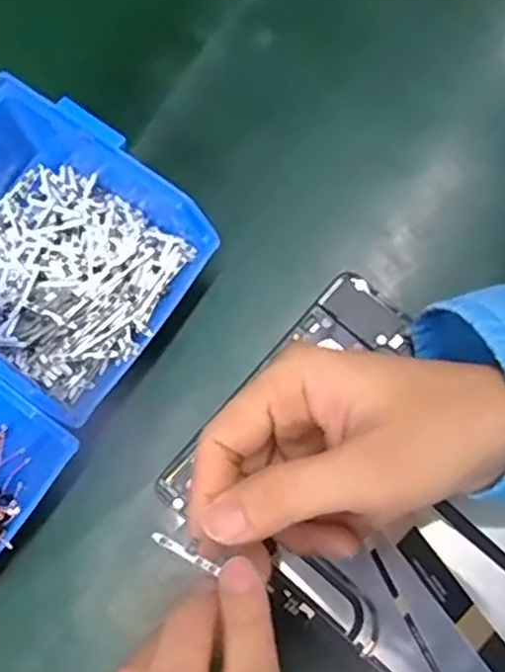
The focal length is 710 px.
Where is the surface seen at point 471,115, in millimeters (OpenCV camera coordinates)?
(120, -120, 427)

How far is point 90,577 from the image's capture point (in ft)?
1.20

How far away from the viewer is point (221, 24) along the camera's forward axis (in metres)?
0.43

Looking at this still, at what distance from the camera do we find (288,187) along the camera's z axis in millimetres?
407

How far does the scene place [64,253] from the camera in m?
0.38

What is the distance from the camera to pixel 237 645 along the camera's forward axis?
229 millimetres

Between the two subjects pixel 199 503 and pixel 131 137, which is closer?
pixel 199 503

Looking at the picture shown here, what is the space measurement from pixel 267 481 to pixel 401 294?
7.11 inches

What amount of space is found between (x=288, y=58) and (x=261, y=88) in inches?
0.89

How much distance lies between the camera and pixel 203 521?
0.25 metres

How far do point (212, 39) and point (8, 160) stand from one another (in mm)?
135

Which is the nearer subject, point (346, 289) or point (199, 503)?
point (199, 503)

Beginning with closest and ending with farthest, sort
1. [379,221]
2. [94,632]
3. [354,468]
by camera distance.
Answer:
[354,468], [94,632], [379,221]

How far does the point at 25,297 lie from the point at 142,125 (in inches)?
4.96

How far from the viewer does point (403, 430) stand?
25.5 cm

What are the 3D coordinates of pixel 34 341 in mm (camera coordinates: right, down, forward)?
(-114, 4, 361)

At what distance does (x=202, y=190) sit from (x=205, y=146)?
0.03 m

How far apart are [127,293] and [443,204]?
181mm

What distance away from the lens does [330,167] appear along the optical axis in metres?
0.41

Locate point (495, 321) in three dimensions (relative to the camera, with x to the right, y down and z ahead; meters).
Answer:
(0.097, -0.004, 0.298)

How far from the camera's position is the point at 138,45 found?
1.441 ft

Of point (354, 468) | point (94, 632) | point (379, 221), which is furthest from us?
point (379, 221)
